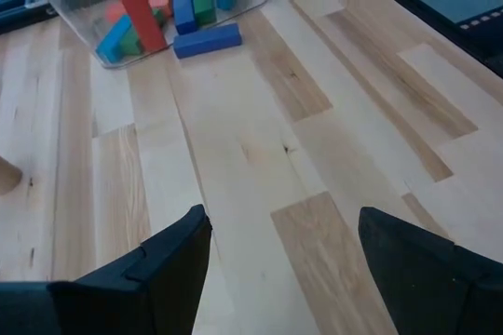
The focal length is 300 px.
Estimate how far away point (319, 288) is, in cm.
18.7
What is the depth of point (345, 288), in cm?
18.4
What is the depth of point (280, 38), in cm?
33.9
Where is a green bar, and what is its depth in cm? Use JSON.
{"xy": [205, 14], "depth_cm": 36.8}
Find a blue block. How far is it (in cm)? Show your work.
Location: (220, 37)
Edge pixels: (174, 48), (240, 33)
Size in pixels = sqrt((240 - 174)^2 + (48 - 33)^2) = 68 px
Actual size: about 7.5 cm
Distance = focal length * actual size / size in pixels = 300 * 7.5 / 68 = 33.1 cm
